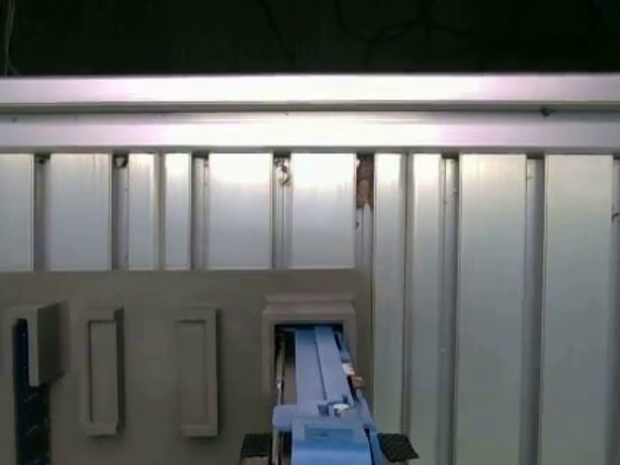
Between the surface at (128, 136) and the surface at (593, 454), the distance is 27cm.
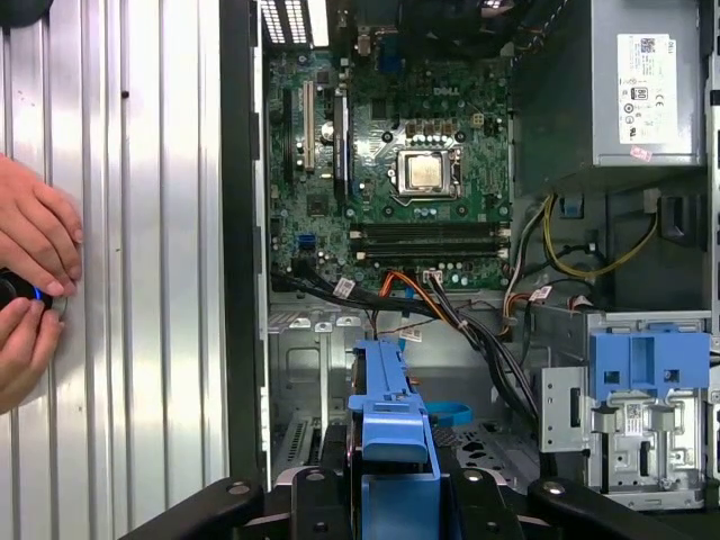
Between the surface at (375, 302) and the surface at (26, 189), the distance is 36cm.
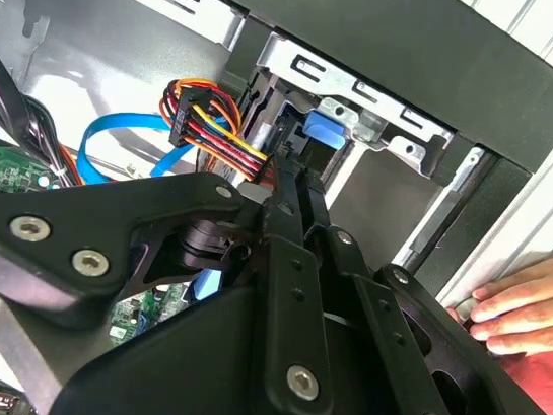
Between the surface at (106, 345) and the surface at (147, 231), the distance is 3cm.
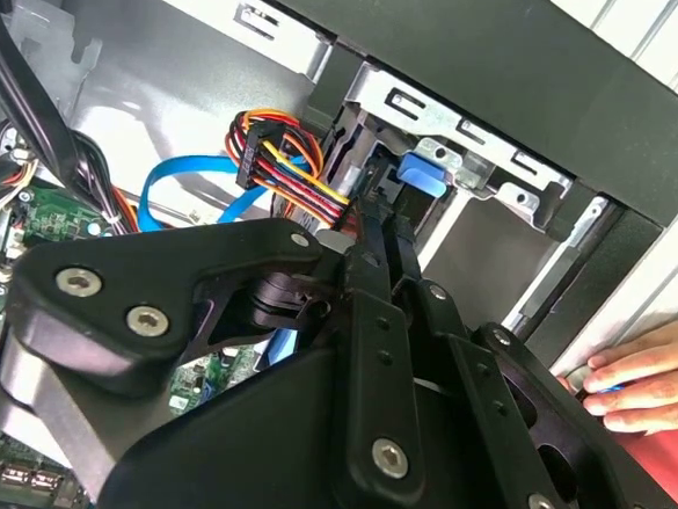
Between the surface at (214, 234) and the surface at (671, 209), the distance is 15cm.
